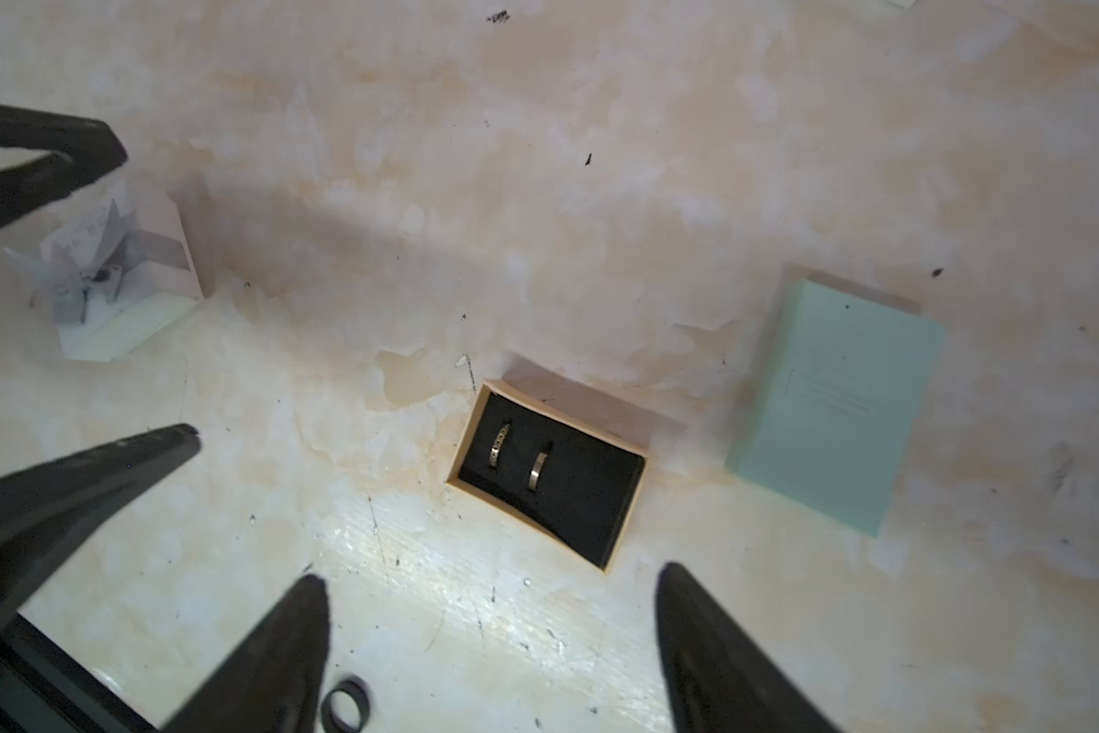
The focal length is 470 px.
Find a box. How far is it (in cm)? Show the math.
Pixel: (577, 506)
Endpoints: (463, 433), (630, 513)
Size in pixels = √((630 - 463)² + (513 - 433)²) = 185 px
Real size ≈ 7.9 cm
Distance from the camera = focal length · real size / size in pixels = 470 · 7.9 / 185 = 20.1 cm
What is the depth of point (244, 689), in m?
0.067
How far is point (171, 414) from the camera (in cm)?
28.5
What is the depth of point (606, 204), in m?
0.233
